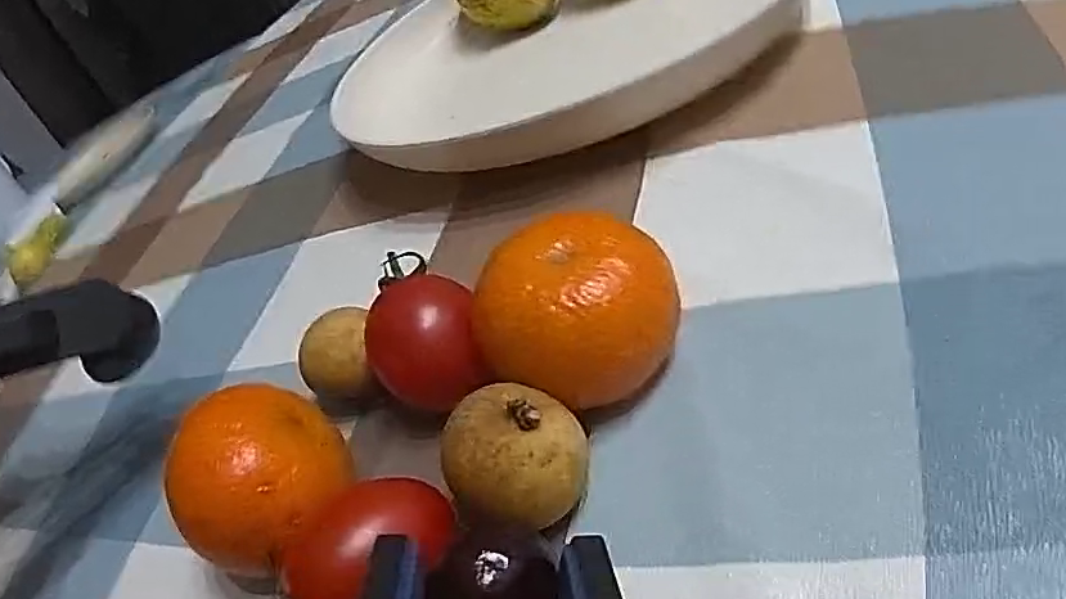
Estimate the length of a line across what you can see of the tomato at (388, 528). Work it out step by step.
Actual span ~ 3.4 cm
Opposite edges: (284, 588), (445, 496)
Apparent span = sqrt((445 - 284)**2 + (588 - 496)**2) = 185 px
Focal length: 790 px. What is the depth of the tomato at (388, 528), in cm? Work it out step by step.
Depth = focal length * actual span / apparent span = 790 * 3.4 / 185 = 14.5 cm
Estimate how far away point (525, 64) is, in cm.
30.1
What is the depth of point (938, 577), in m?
0.11
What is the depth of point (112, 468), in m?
0.24
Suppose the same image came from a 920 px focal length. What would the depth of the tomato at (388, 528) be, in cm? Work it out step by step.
Depth = focal length * actual span / apparent span = 920 * 3.4 / 185 = 16.9 cm
